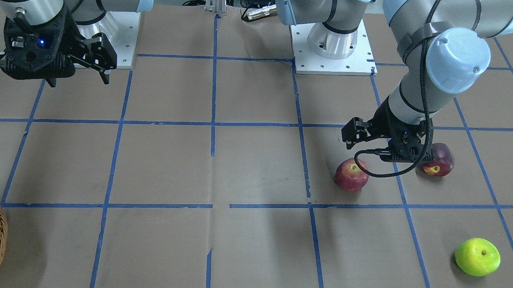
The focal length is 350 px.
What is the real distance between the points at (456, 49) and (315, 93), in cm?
58.7
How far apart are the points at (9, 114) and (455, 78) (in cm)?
102.3
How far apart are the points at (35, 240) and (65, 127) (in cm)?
30.5
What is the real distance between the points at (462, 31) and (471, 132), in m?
0.641
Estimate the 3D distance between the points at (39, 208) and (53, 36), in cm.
51.0
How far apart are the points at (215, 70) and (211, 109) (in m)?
0.146
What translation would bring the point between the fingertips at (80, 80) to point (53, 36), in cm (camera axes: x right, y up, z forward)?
3.8, 2.5, -16.3
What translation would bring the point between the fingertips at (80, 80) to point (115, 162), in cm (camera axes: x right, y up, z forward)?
-3.0, -15.2, 26.6
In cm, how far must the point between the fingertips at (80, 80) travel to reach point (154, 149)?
32.6
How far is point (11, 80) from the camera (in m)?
1.002
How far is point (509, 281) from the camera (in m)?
0.798
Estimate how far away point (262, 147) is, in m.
0.940
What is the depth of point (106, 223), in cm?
82.1
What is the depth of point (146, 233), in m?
0.813
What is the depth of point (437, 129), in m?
0.994
